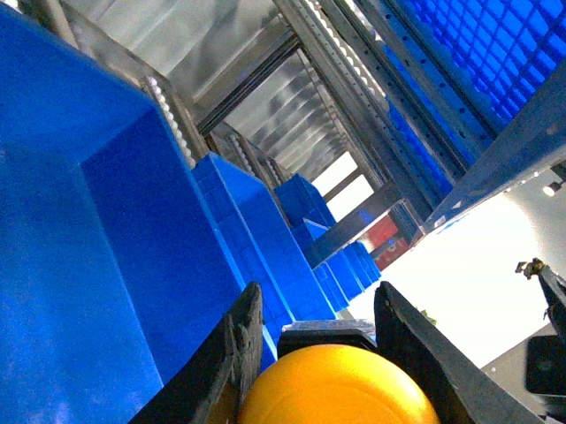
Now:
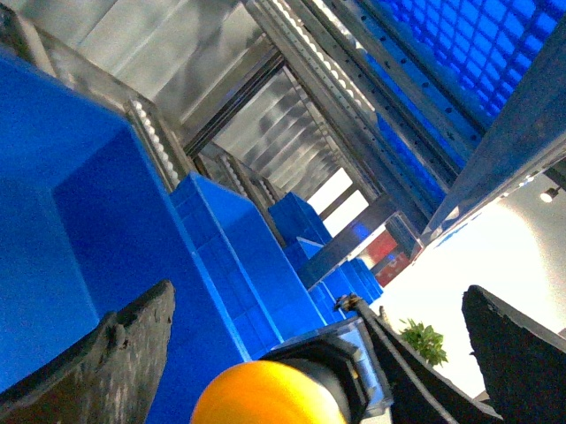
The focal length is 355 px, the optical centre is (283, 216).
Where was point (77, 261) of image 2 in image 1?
[105, 232]
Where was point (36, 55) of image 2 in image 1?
[61, 29]
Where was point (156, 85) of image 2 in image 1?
[170, 62]
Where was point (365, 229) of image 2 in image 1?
[370, 214]
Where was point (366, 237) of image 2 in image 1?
[370, 222]
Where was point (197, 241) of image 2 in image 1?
[215, 218]
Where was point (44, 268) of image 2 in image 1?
[77, 238]
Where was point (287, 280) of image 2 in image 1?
[294, 259]
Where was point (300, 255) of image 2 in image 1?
[306, 236]
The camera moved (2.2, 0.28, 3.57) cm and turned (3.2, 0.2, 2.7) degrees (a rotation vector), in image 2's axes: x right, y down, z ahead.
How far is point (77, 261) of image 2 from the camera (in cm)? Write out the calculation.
In image 1: (105, 232)
Lens distortion: small
Corrected for the turn = (105, 232) rotated by (-3.2, -0.2, -2.7) degrees = (104, 260)
Parallax in x = 104 − 77 = 27 px
Pixels from centre = 104 − 283 = -179 px
Depth = (focal length × move right − pixels from centre × move ahead) ÷ parallax = (355 × 2.2 − (-179) × 3.57) ÷ 27 = (781 − (-639.03)) ÷ 27 = 1420.03 ÷ 27 = 52.6 cm
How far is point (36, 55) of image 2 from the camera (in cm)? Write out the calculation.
In image 1: (61, 29)
Lens distortion: small
Corrected for the turn = (61, 29) rotated by (-3.2, -0.2, -2.7) degrees = (57, 64)
Parallax in x = 57 − 36 = 21 px
Pixels from centre = 57 − 283 = -226 px
Depth = (focal length × move right − pixels from centre × move ahead) ÷ parallax = (355 × 2.2 − (-226) × 3.57) ÷ 21 = (781 − (-806.82)) ÷ 21 = 1587.82 ÷ 21 = 75.6 cm
